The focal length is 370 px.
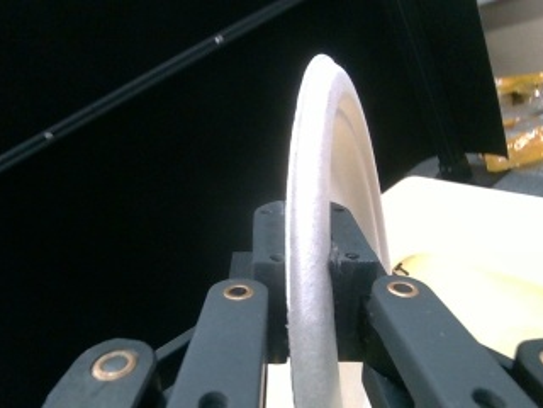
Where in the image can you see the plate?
(330, 153)

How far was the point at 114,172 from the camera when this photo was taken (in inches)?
46.63

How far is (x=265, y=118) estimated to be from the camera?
135.1cm

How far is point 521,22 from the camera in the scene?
1.513 m

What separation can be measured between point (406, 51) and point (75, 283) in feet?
4.904

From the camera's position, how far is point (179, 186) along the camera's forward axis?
1273 mm

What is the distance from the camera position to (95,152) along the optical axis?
3.781ft

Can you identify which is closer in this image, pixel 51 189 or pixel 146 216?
pixel 51 189

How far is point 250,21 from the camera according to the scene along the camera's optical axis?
1249 millimetres

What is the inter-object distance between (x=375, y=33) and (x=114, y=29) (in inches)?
38.40

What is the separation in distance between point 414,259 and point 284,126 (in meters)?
1.123

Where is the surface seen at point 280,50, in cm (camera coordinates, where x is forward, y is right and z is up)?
(132.6, 3.3, 55.3)

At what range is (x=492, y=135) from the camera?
1480 millimetres

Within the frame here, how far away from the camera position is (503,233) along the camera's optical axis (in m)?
0.487

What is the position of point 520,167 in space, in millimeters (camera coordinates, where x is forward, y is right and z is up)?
(1621, 1085, 160)

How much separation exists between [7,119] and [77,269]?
502 mm

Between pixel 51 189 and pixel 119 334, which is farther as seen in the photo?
pixel 119 334

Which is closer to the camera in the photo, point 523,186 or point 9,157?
point 9,157
